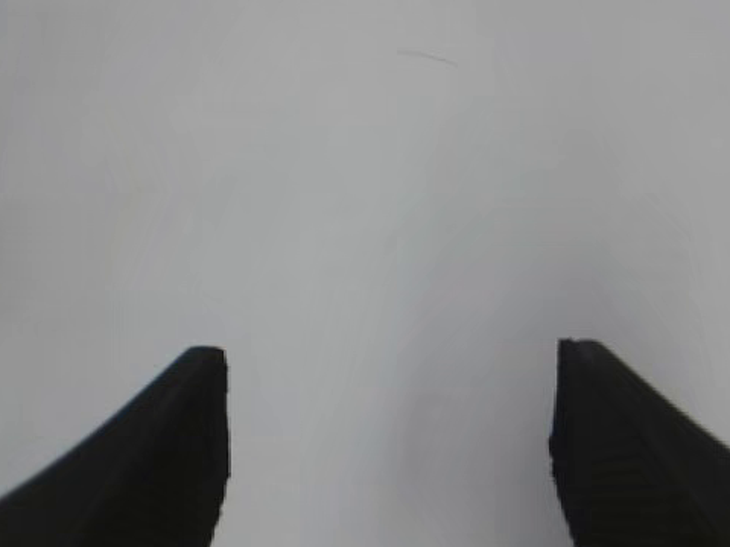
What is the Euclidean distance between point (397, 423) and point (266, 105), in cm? About 18 cm
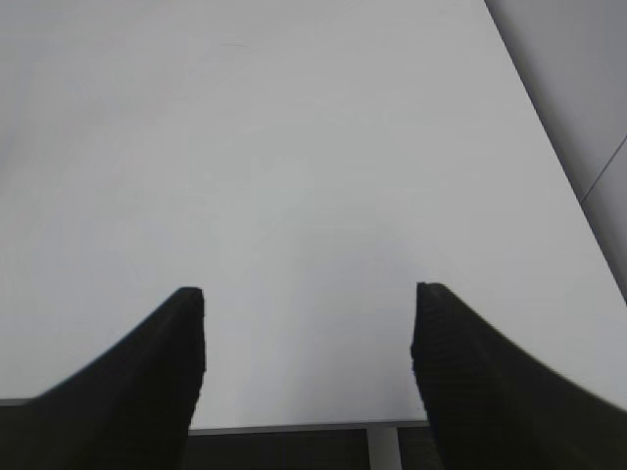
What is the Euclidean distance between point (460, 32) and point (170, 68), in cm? About 34 cm
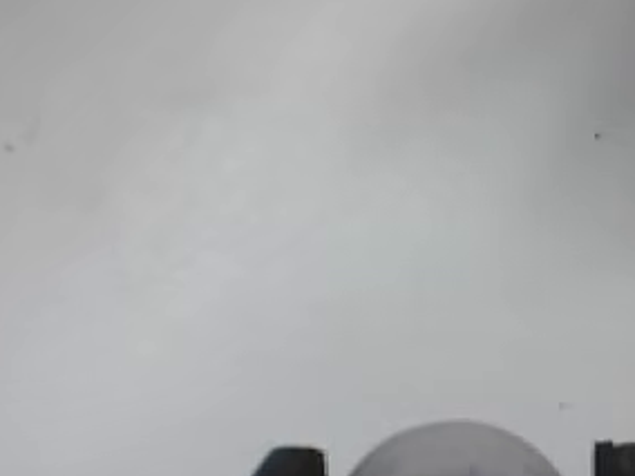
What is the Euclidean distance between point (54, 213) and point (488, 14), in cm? About 9 cm
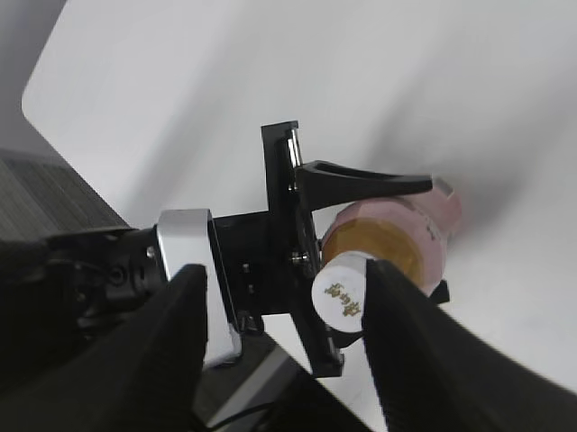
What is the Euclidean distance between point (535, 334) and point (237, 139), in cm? About 32 cm
